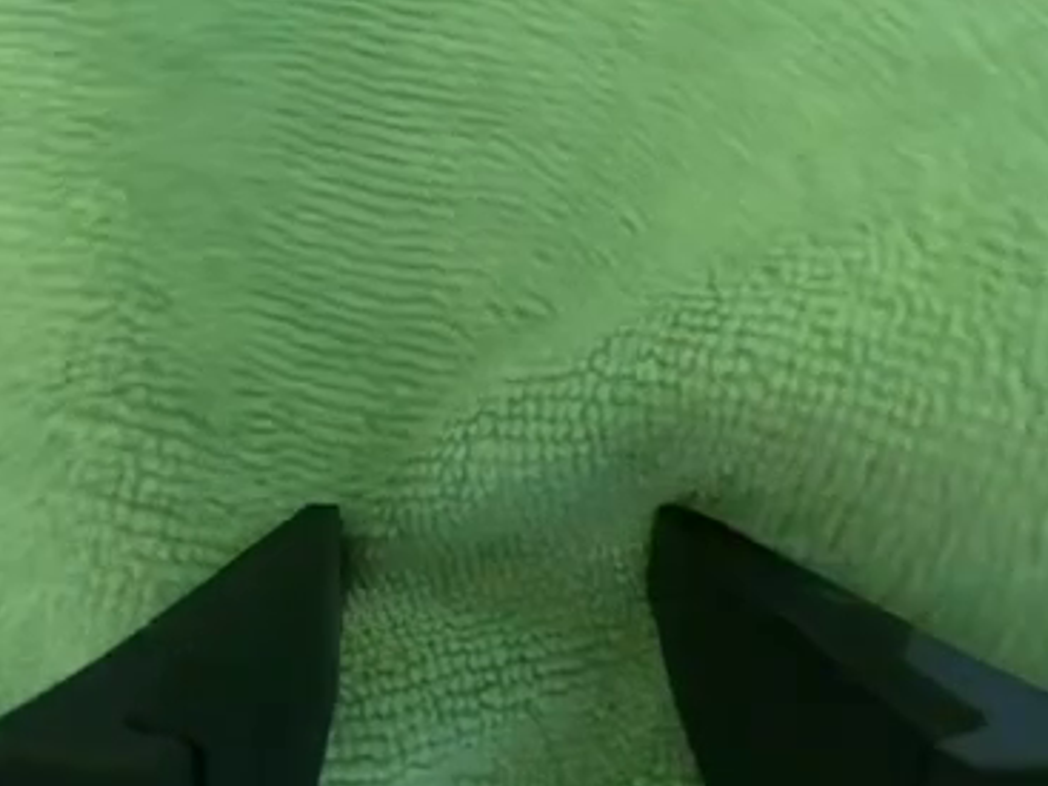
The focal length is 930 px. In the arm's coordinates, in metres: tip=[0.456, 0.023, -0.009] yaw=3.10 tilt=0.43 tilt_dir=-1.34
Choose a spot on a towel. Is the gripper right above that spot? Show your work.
Towel: pixel (501, 553)
Going straight down, the gripper lands at: (519, 551)
Error right in the image ≈ -0.002 m
Error up in the image ≈ 0.001 m
Image right, in the arm's axes = (cos(yaw), sin(yaw)) = (cos(3.10), sin(3.10)) = (-0.999, 0.042)
Image up, in the arm's axes = (-sin(yaw), cos(yaw)) = (-0.042, -0.999)
Move = error right × image right + error up × image up = -0.002 × (-0.999, 0.042) + 0.001 × (-0.042, -0.999) = (0.002, -0.001) m
Target = tip + move = (0.456, 0.023) + (0.002, -0.001) = (0.458, 0.022) m
Length of the move = √(0.002² + (-0.001)²) = 0.002 m
Lined up (within 0.02 m)? 0.002 < 0.02, so yes
